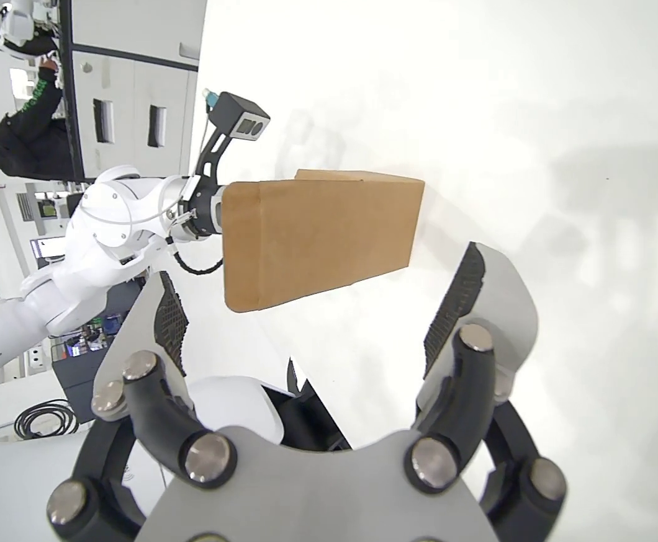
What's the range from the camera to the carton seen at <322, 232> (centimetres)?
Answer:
20 cm
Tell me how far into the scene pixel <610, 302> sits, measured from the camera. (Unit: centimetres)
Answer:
17 cm
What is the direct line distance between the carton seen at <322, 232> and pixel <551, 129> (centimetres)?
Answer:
16 cm
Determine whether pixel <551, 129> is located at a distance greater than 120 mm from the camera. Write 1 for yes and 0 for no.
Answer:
1
